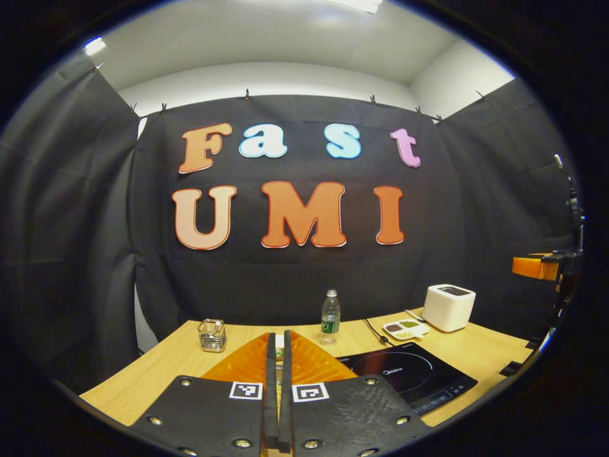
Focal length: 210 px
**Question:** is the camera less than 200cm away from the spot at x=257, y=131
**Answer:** Yes.

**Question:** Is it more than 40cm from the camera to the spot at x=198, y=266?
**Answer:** Yes.

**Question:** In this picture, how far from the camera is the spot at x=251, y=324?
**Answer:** Approximately 77.5cm.

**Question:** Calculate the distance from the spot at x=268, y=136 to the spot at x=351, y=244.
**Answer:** Approximately 64.1cm.

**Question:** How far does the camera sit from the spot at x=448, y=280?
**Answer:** Approximately 83.9cm.

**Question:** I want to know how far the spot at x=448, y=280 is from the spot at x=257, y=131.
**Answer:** Approximately 126.7cm.

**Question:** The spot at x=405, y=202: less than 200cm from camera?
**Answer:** Yes.

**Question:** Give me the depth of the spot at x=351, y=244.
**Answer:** Approximately 80.9cm.

